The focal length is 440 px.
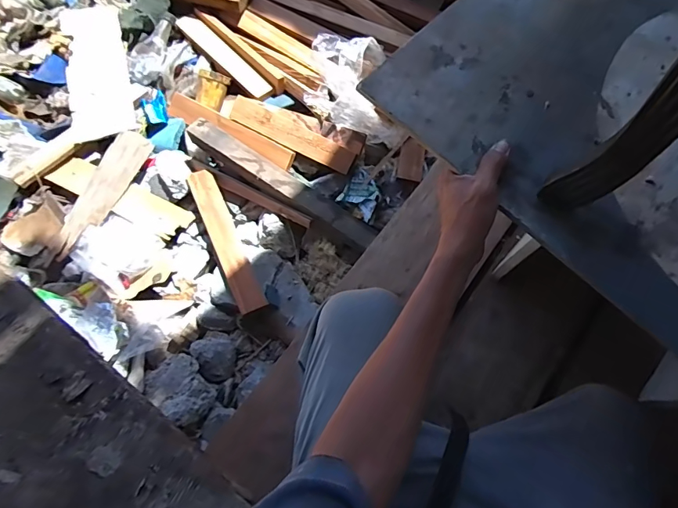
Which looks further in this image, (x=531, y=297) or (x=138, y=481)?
(x=531, y=297)

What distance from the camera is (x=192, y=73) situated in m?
1.108

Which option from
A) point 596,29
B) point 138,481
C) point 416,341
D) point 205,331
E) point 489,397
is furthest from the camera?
point 205,331

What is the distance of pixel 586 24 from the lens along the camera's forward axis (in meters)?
0.517

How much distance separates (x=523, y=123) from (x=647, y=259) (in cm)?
19.0

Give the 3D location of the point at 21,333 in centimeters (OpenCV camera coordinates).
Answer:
(-34.3, 8.5, 50.2)

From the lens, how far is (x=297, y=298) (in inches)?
37.21

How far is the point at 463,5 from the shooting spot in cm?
51.8

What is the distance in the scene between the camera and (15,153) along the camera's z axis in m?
1.057

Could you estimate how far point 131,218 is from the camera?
102.0cm

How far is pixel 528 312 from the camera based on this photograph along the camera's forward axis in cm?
80.3

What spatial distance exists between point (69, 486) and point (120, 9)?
1.149m

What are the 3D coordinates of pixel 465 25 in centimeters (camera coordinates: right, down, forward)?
(15.3, -27.7, 51.1)

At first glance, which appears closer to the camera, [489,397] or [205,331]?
[489,397]

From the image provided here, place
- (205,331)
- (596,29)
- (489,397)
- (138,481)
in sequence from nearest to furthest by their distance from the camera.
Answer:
(138,481) < (596,29) < (489,397) < (205,331)

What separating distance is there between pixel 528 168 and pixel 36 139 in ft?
3.747

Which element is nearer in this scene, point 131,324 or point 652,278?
point 652,278

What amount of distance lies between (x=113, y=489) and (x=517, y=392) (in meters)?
0.622

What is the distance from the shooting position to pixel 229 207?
100.5 centimetres

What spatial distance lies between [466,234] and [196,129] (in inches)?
29.12

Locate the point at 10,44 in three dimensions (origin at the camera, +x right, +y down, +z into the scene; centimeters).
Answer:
(-81.4, -52.3, 111.8)

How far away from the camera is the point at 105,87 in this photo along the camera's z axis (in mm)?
1088

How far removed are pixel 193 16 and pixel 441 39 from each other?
2.905ft
